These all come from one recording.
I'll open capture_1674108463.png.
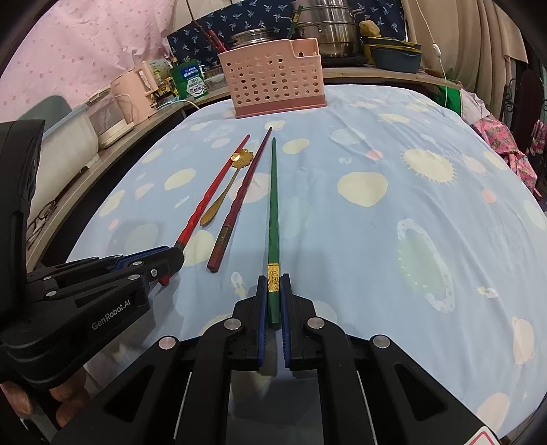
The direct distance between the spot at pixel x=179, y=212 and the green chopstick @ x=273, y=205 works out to 10 centimeters.
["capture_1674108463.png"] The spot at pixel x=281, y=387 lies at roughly 9 centimeters from the camera.
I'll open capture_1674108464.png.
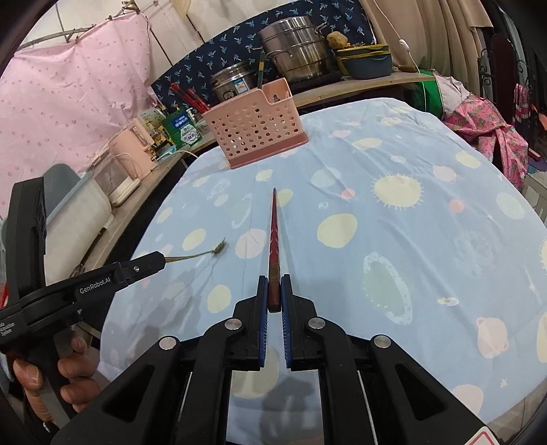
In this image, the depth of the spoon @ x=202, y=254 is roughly 29 centimeters.
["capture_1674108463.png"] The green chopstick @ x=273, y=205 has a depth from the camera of 17 centimeters.
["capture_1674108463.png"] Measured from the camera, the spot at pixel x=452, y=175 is 16 centimeters away.
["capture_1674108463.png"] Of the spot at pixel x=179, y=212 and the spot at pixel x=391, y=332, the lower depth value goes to the spot at pixel x=391, y=332.
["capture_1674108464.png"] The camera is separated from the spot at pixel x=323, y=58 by 70 centimeters.
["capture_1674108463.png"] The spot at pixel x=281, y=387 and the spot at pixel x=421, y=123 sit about 37 centimeters from each other.
